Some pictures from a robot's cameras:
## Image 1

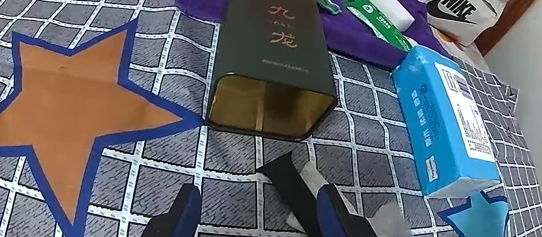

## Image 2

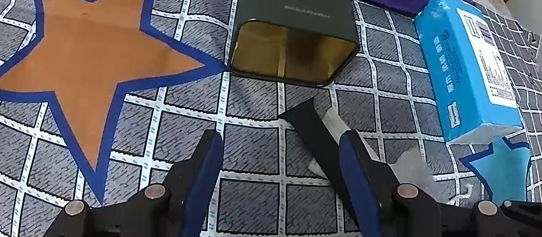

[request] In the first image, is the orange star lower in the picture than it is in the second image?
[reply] Yes.
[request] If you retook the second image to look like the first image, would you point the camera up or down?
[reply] Up.
